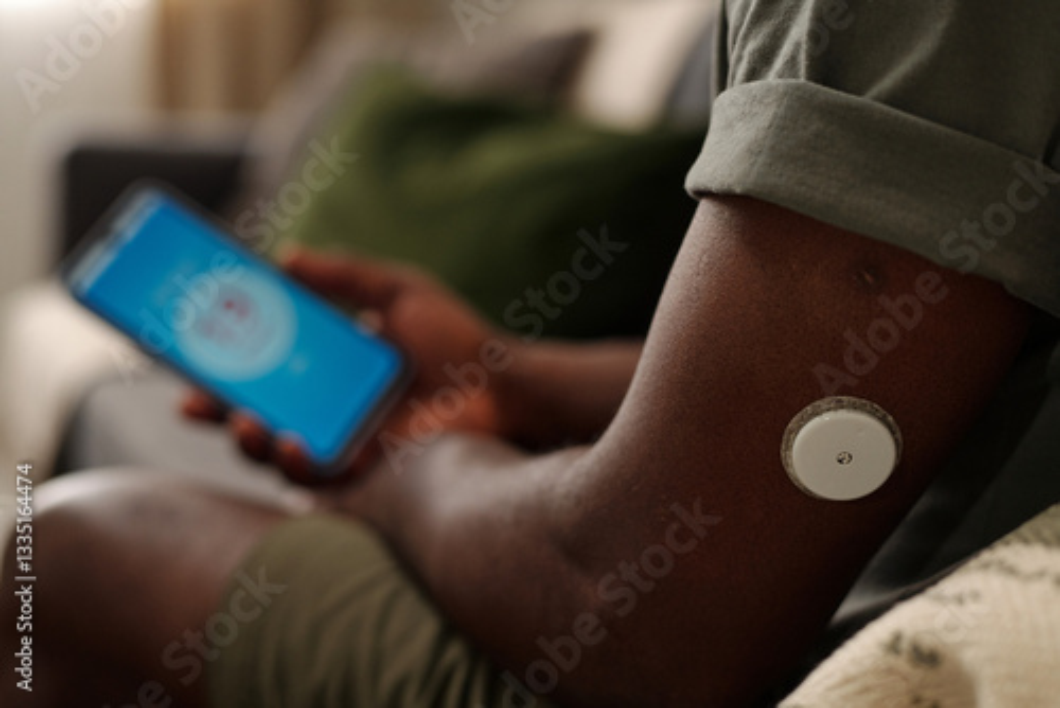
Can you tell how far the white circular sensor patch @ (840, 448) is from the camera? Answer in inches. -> From the look of it, the white circular sensor patch @ (840, 448) is 19.0 inches from the camera.
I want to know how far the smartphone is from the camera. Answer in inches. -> The smartphone is at a depth of 29.1 inches.
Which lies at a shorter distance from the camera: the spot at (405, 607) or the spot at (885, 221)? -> In the depth comparison of the spot at (405, 607) and the spot at (885, 221), the closer one is the spot at (885, 221).
